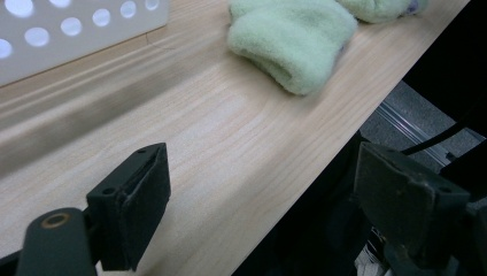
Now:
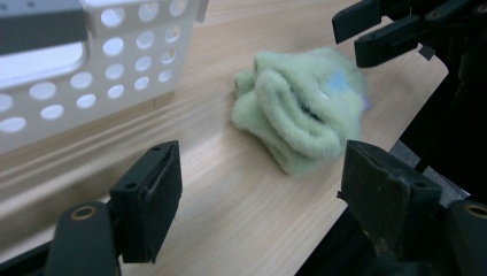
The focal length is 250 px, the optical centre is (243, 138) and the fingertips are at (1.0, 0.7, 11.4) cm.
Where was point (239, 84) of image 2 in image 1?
[232, 11]
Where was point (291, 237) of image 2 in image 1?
[299, 158]
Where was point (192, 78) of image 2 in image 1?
[185, 13]
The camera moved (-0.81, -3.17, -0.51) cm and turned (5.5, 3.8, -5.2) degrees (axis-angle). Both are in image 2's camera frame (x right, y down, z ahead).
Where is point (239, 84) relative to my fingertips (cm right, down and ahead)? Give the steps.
Same point in image 1: (232, 11)
Lens distortion: small
Corrected for the turn = (232, 11) rotated by (-5.5, -3.8, 5.2) degrees = (226, 38)
Parallax in y = 38 - 84 = -46 px
Pixels from centre = 38 - 138 = -100 px
Depth = (focal length * move down - pixels from centre * move ahead) / parallax = (250 * (-3.17) - (-100) * (-0.51)) / (-46) = (-792.5 - 51) / (-46) = -843.5 / (-46) = 18.3 cm
Right of the camera = (x - centre x) * depth / focal length = (239 - 243) * 18.3 / 250 = -0.3 cm
Down from the camera = (y - centre y) * depth / focal length = (84 - 138) * 18.3 / 250 = -4.0 cm
From the fingertips = (right, down, depth) - fingertips = (-0.3, -4.0, 18.3) - (1.0, 0.7, 11.4) = (-1.3, -4.7, 6.9) cm
Between the fingers? no
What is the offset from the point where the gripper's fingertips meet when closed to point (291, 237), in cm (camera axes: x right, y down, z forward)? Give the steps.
Same point in image 1: (299, 158)
Lens distortion: small
Corrected for the turn = (299, 158) rotated by (-5.5, -3.8, 5.2) degrees = (279, 186)
Parallax in y = 186 - 237 = -51 px
Pixels from centre = 186 - 138 = 48 px
Depth = (focal length * move down - pixels from centre * move ahead) / parallax = (250 * (-3.17) - 48 * (-0.51)) / (-51) = (-792.5 - (-24.48)) / (-51) = -768.02 / (-51) = 15.1 cm
Right of the camera = (x - centre x) * depth / focal length = (291 - 243) * 15.1 / 250 = 2.9 cm
Down from the camera = (y - centre y) * depth / focal length = (237 - 138) * 15.1 / 250 = 6.0 cm
From the fingertips = (right, down, depth) - fingertips = (2.9, 6.0, 15.1) - (1.0, 0.7, 11.4) = (1.9, 5.3, 3.7) cm
Between the fingers? no
